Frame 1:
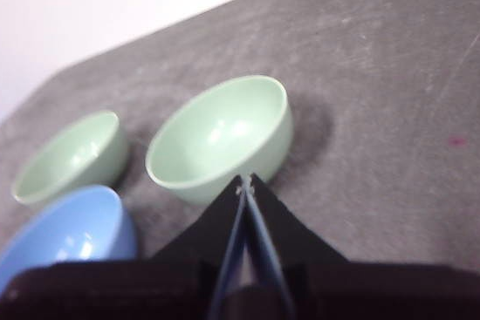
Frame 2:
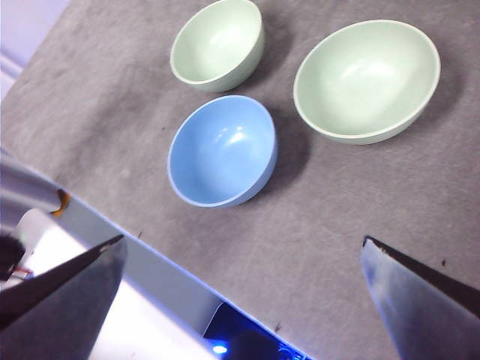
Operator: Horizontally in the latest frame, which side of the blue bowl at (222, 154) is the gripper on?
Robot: right
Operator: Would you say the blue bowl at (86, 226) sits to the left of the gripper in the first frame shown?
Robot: Yes.
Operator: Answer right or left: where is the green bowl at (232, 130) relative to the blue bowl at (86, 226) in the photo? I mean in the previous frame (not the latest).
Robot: right
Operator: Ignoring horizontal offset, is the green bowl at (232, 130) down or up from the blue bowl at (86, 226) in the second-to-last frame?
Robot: up
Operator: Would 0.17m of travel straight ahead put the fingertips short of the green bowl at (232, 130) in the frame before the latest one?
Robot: Yes.
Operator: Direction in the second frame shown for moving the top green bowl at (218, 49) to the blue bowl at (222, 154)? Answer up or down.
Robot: down
